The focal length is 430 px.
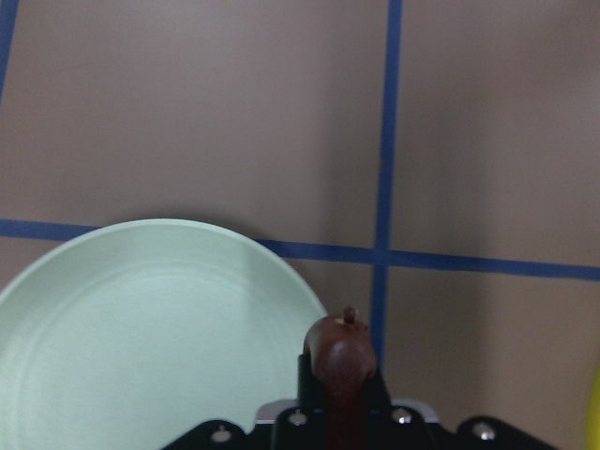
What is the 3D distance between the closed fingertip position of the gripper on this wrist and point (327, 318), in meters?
0.02

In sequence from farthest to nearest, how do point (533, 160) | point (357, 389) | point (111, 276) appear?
point (533, 160) > point (111, 276) > point (357, 389)

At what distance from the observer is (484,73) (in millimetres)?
298

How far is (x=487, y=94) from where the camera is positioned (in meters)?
0.30

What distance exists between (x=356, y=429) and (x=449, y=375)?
0.16 meters

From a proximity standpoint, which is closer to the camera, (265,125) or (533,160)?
(265,125)

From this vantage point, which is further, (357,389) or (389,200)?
(389,200)

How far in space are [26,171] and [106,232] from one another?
0.07 m

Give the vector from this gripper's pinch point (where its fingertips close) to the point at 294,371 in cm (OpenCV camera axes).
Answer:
(-1.7, 2.7, 9.2)

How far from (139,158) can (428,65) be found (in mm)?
198

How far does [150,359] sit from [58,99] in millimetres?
161

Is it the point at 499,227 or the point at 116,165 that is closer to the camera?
the point at 116,165

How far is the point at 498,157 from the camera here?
0.29 metres

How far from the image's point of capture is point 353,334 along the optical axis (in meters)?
0.15

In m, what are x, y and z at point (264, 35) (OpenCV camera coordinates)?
(-0.025, -0.121, 0.278)

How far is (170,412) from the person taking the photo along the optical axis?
0.792 ft

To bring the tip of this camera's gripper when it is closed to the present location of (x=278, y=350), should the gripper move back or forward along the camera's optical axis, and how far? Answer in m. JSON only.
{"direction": "forward", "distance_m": 0.092}

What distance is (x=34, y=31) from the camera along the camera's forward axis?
25.7cm

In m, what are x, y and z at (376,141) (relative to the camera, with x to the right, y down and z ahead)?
(0.047, -0.054, 0.281)

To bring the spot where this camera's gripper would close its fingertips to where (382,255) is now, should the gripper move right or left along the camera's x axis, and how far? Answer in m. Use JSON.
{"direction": "right", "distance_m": 0.037}

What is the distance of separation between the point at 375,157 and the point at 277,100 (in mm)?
72

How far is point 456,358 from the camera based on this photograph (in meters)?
0.27

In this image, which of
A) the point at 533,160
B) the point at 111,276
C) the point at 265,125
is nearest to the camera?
the point at 111,276

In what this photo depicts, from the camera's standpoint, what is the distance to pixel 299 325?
248mm

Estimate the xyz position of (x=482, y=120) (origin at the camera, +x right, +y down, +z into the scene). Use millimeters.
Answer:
(121, -70, 294)

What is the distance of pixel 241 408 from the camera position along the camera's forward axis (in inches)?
9.72

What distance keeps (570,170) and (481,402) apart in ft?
0.56
